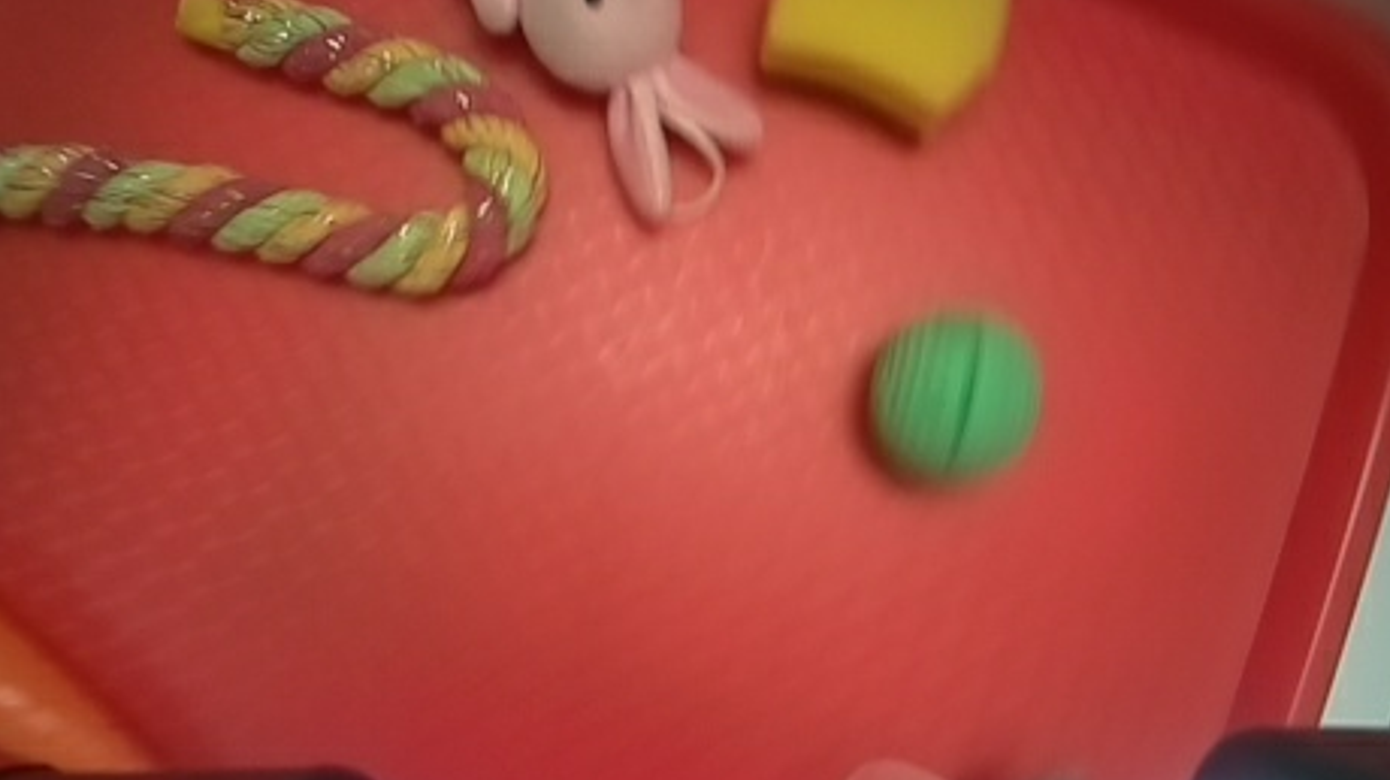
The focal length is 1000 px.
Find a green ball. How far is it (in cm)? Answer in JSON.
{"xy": [959, 382], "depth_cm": 23.1}
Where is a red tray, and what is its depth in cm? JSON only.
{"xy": [551, 548], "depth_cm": 25.0}
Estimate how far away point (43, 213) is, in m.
0.224
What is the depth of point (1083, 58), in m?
0.270
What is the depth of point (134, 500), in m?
0.235
